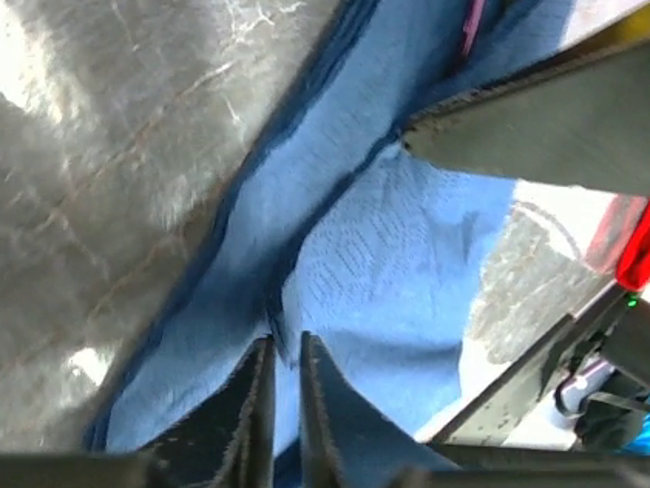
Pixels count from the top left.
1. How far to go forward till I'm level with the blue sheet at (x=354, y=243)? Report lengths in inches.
about 1.0 inches
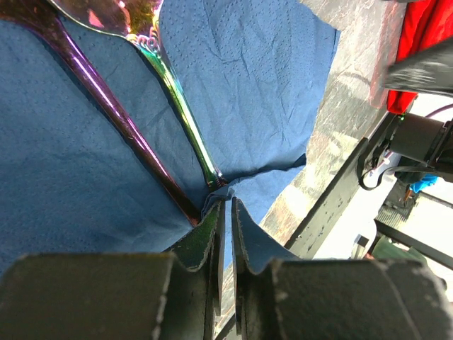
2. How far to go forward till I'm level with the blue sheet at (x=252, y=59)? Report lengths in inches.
about 1.5 inches
